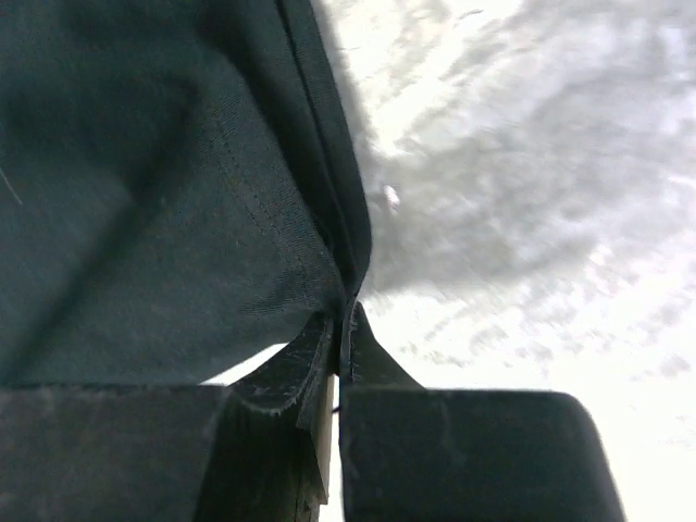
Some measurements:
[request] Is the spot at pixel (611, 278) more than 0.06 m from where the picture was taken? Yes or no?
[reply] Yes.
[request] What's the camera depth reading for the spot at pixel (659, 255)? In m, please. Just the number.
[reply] 0.150
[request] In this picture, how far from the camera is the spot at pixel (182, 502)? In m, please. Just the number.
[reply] 0.029
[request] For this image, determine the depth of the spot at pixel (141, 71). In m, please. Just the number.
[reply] 0.130
